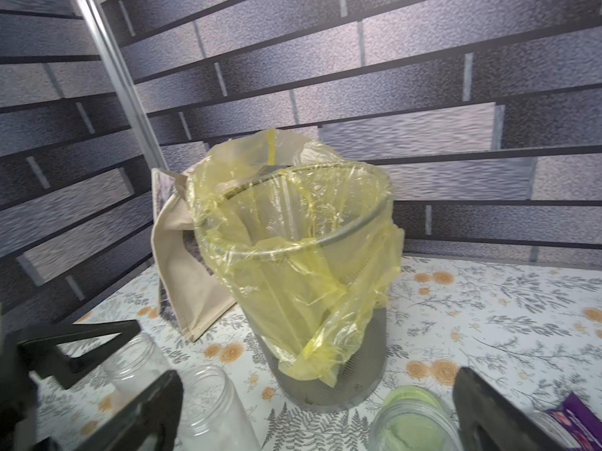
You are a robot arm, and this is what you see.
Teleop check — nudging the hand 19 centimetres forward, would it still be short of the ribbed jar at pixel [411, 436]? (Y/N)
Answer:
N
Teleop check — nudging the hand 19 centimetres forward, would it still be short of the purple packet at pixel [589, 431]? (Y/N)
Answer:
N
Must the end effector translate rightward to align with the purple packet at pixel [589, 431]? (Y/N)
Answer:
Y
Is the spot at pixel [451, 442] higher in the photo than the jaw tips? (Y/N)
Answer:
N
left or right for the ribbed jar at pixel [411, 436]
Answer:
right
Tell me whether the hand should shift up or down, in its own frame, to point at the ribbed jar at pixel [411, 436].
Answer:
down
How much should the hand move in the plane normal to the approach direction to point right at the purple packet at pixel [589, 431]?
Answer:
right 28.8 centimetres / down 21.9 centimetres
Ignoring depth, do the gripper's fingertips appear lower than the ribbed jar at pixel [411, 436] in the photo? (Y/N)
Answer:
N
